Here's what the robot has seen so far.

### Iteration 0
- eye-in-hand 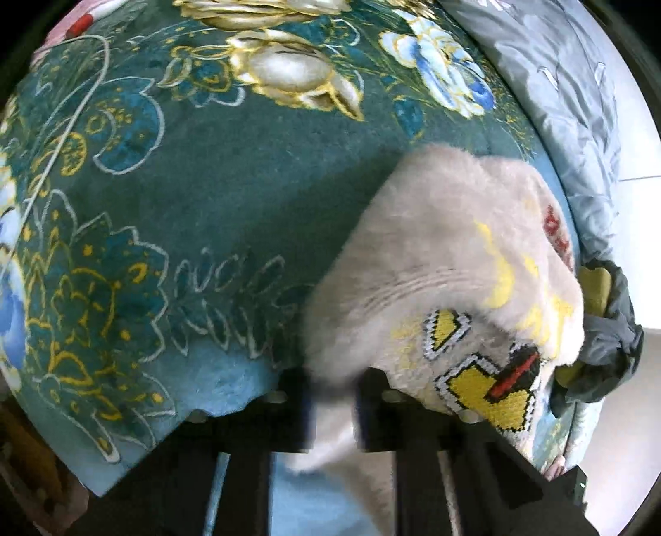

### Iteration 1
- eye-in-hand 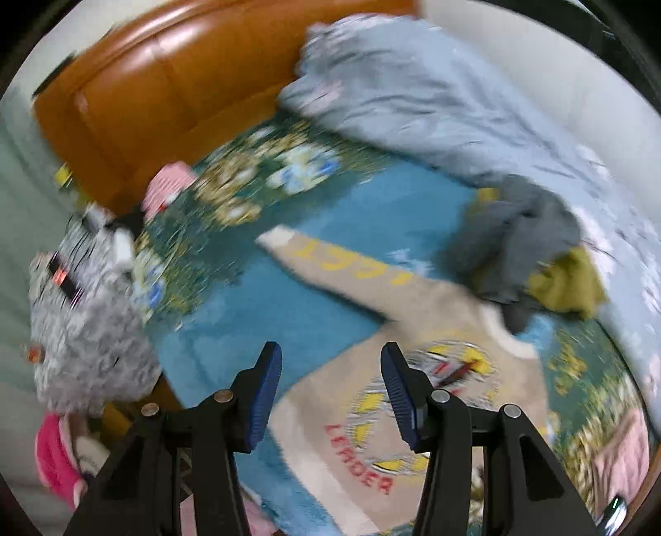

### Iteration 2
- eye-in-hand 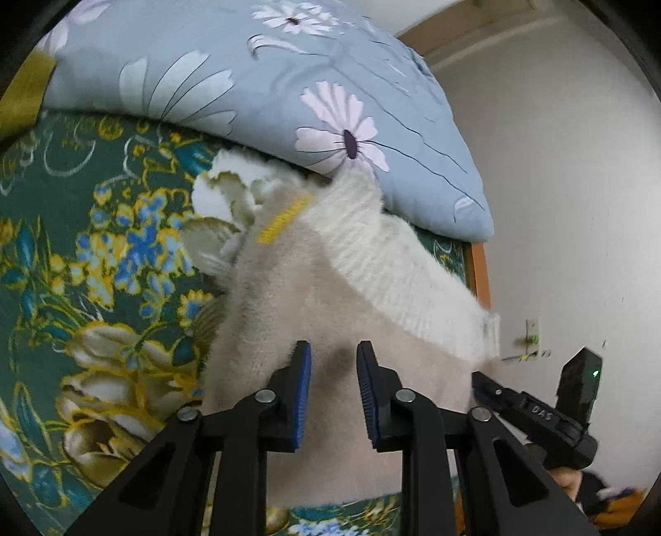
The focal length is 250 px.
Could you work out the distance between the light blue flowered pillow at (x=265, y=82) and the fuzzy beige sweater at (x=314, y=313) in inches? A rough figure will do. 8
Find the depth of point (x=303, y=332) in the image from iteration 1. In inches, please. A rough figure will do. 17
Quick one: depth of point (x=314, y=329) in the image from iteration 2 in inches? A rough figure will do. 5
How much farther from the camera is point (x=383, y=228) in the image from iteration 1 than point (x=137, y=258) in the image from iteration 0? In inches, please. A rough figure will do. 15
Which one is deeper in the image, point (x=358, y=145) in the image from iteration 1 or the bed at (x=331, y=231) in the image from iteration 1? point (x=358, y=145) in the image from iteration 1
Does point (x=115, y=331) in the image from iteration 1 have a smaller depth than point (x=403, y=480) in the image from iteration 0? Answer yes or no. No.
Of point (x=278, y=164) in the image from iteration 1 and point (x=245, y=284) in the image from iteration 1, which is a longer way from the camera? point (x=278, y=164) in the image from iteration 1
